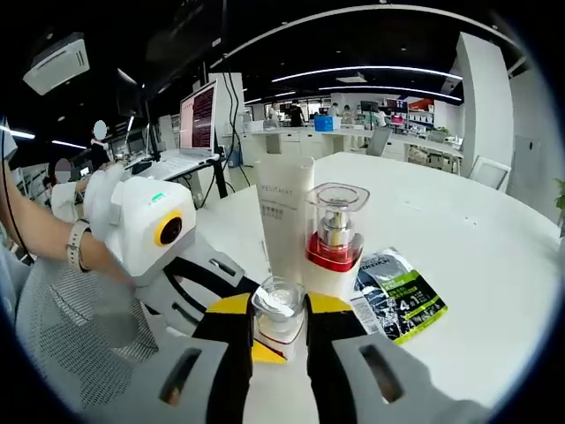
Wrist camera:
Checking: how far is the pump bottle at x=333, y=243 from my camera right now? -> 11.8 cm, roughly.
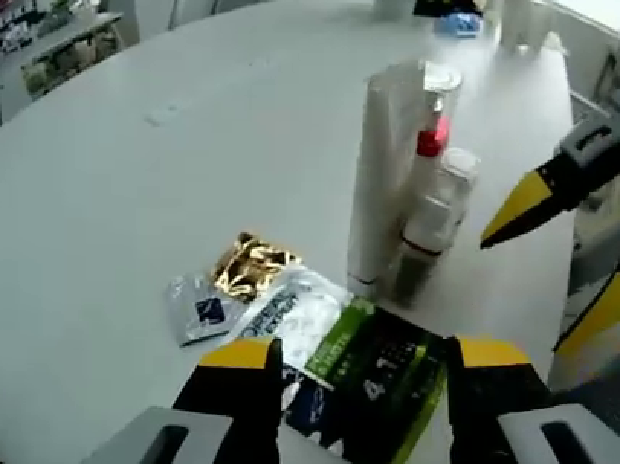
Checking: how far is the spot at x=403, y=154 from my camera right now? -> 15.1 cm, roughly.
